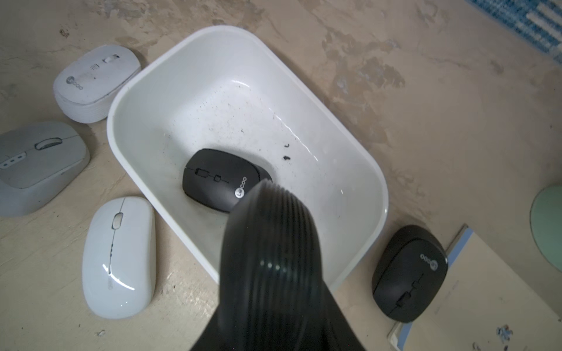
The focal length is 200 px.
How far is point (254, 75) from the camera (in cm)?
23.4
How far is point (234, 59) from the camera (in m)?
0.23
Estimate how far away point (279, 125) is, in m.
0.25
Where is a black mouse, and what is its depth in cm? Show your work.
Position in the image: (410, 272)
Endpoints: (386, 314), (432, 234)
Span in the image = √((432 - 386)² + (314 - 234)²) = 92 px
Actual span ≈ 9.6 cm
Distance from the camera = focal length · actual span / span in the image = 200 · 9.6 / 92 = 20.9 cm
